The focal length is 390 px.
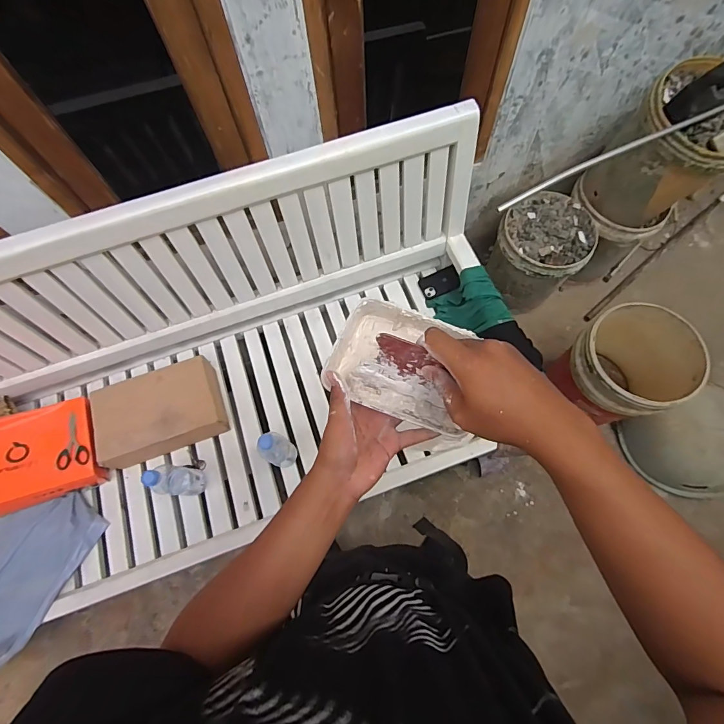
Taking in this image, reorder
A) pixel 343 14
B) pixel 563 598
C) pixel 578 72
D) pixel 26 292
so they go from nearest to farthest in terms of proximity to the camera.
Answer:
pixel 343 14 < pixel 26 292 < pixel 578 72 < pixel 563 598

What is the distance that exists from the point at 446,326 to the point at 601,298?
63.92 inches

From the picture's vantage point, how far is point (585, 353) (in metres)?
1.169

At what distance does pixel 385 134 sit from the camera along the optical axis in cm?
85.6

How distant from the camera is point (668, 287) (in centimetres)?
183.7

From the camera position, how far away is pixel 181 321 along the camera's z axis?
1.088m

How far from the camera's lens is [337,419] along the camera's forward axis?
39.8cm

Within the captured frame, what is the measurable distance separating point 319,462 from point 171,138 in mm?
1143

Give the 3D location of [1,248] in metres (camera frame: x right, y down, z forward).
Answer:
(-0.712, -0.225, 0.770)

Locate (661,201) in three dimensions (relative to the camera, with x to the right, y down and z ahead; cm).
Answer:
(93.9, -50.5, 122.4)

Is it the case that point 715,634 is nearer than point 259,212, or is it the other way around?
point 715,634

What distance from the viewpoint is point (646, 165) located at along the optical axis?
3.778 feet

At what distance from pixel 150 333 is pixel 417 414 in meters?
0.954

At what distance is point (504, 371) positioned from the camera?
309 millimetres

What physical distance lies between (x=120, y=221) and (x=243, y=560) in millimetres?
759

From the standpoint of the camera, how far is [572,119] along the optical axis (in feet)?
4.048

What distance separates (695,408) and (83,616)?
7.547ft

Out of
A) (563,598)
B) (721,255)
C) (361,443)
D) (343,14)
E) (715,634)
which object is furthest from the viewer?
(721,255)

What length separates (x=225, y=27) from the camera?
0.719 m

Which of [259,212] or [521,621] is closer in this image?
[259,212]

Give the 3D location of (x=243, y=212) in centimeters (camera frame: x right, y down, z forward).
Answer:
(-27.1, -34.1, 88.8)

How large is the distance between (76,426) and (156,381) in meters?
0.216

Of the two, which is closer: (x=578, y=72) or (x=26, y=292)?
(x=26, y=292)
